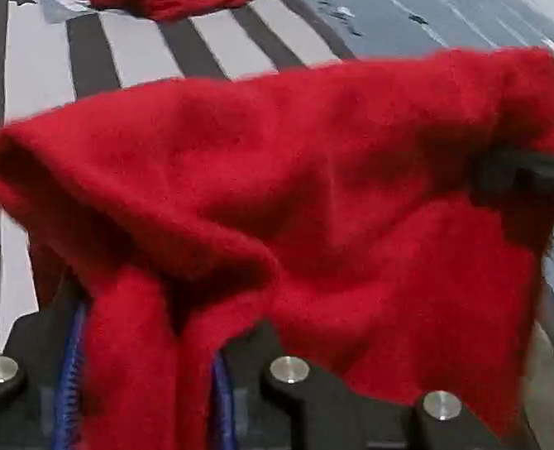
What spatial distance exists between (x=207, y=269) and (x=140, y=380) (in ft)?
0.093

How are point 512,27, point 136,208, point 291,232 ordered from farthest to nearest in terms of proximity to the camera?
point 512,27
point 291,232
point 136,208

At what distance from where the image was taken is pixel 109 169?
0.102 metres

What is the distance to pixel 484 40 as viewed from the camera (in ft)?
2.763

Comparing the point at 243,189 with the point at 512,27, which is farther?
the point at 512,27

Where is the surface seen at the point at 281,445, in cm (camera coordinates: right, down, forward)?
(0.2, 3.5, 7.6)

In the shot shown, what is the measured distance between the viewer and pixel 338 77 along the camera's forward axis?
0.165 meters

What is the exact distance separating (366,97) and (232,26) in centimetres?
42.8

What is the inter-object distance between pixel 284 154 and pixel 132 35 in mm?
400

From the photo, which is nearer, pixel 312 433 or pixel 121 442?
pixel 312 433

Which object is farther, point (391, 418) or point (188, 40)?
point (188, 40)

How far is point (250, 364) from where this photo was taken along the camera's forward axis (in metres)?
0.096

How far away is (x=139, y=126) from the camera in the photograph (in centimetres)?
10.8

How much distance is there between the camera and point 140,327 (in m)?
0.103

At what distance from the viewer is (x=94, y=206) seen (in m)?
0.098

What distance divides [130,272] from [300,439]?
54 millimetres

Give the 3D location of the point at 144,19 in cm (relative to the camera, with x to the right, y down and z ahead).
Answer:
(-13.9, -22.1, 50.4)

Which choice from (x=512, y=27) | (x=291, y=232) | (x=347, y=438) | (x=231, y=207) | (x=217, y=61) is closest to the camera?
(x=347, y=438)

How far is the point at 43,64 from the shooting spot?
0.393 metres

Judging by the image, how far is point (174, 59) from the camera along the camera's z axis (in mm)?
463

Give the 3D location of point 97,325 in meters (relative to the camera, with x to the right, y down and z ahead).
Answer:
(-0.037, 0.022, 0.101)

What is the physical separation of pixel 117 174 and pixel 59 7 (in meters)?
0.474
